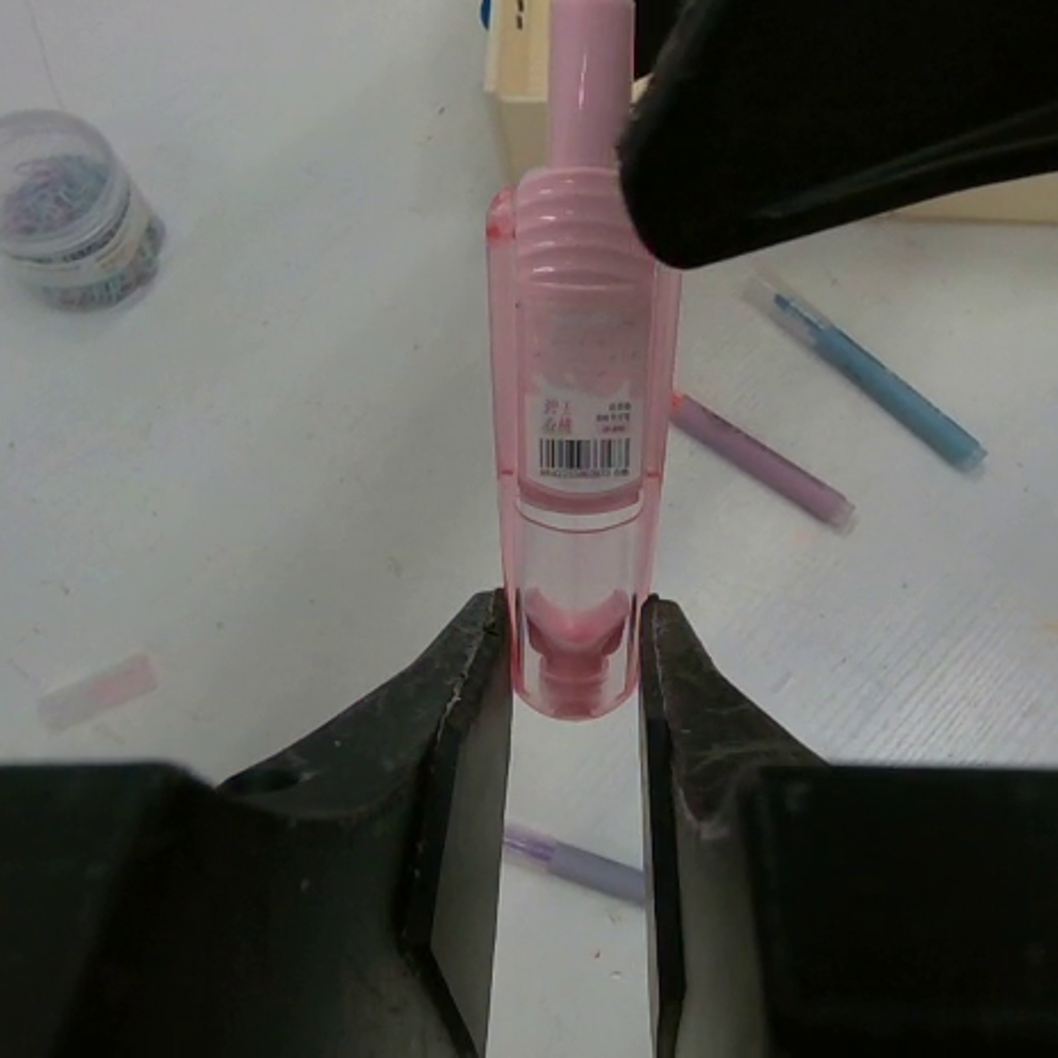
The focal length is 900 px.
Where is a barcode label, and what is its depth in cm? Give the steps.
Position in the image: (589, 432)
Edge pixels: (525, 438), (641, 438)
Size in pixels = 641 − 525 = 116 px
Actual size ≈ 1.6 cm
Depth = focal length × actual size / size in pixels = 900 × 1.6 / 116 = 12.4 cm
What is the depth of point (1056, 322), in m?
0.38
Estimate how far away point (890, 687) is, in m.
0.34
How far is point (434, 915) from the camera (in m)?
0.08
